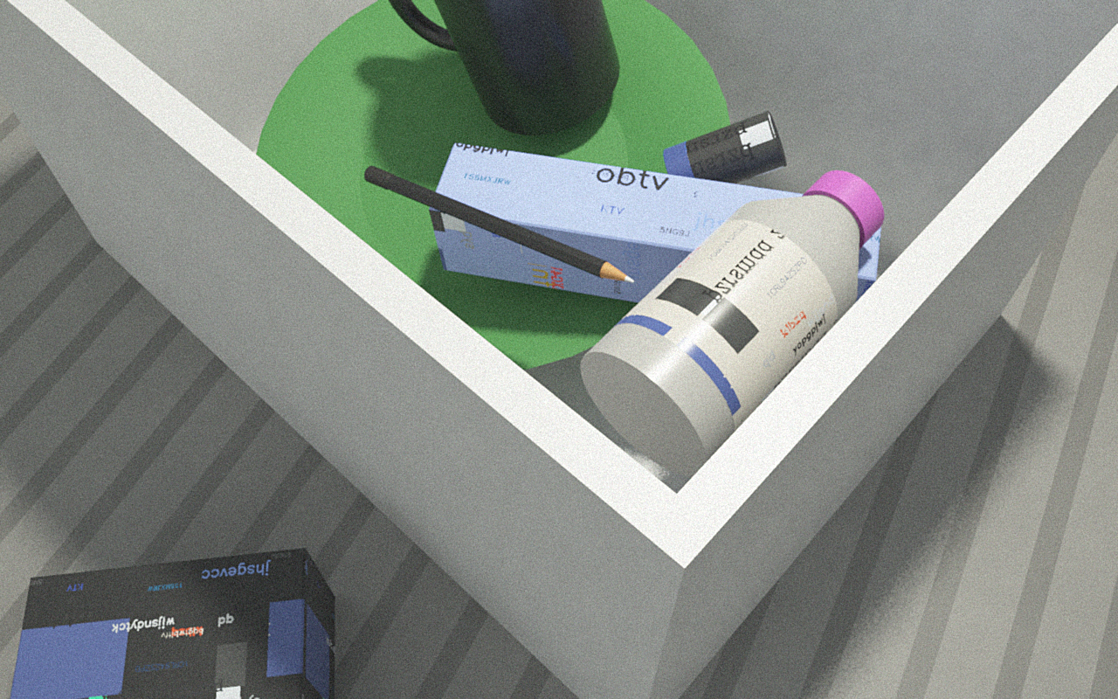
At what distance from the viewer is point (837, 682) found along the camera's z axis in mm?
439

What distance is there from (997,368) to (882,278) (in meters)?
0.277

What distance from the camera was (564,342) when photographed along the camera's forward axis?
17.68 inches

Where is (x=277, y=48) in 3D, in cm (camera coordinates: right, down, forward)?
(-15.9, -17.0, 57.1)

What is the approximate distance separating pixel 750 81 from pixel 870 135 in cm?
7.3

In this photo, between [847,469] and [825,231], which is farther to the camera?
[847,469]

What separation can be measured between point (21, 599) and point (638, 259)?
0.320m

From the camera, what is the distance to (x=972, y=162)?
47.1 cm

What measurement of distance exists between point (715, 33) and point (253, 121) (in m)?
0.269

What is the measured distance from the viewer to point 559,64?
45.9 cm

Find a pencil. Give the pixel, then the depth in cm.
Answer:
[494,224], 40.4 cm

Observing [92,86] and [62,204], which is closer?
[92,86]

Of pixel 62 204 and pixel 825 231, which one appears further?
pixel 62 204

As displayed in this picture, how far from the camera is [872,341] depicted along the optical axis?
10.71 inches

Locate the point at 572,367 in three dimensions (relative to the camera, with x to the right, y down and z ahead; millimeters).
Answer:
(7, 9, 522)

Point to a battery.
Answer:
(729, 152)

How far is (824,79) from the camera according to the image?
0.503 meters

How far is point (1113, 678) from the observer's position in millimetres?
439

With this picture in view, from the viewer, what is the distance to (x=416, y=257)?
1.606ft
